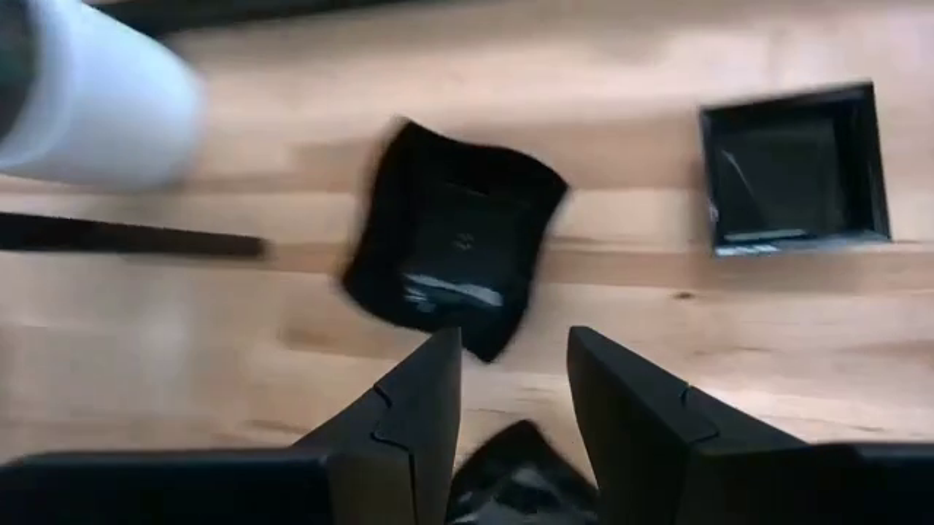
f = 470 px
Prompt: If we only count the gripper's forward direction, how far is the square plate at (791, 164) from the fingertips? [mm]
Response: 100 mm

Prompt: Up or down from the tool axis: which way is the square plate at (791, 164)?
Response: up

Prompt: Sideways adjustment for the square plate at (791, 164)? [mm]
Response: 122 mm to the right

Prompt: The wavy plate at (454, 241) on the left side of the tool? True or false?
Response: true

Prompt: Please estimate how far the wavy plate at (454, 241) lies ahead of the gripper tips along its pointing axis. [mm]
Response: 130 mm

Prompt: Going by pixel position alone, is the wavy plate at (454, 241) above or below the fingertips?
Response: above

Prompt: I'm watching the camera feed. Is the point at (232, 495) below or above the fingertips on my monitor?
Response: below

